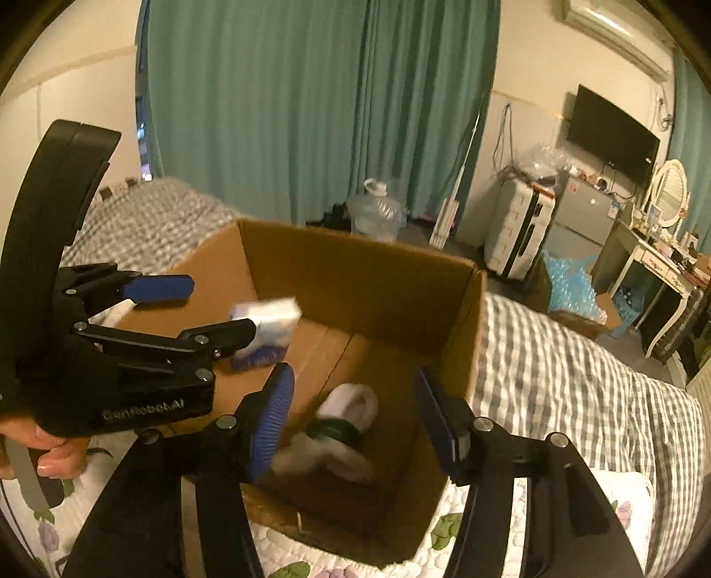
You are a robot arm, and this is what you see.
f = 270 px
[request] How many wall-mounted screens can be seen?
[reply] There is one wall-mounted screen.
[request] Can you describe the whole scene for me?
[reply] Black grippers reach in around an open cardboard box, with one of them holding a small box with white and blue on it. The room has green curtains, checkered bedding and a floral cover. Farther back are a suitcase, a wall-mounted screen, an air conditioner and a dressing table with a mirror.
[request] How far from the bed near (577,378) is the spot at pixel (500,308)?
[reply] Approximately 142 millimetres
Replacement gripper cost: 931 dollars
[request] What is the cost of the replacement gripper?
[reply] 931 dollars
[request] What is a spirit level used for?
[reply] It is used to check whether a surface is perfectly horizontal or vertical.
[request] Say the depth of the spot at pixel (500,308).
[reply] Approximately 306 millimetres
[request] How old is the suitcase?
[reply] The photo can't show its age.
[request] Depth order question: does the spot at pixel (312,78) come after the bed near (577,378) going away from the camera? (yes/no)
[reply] Yes
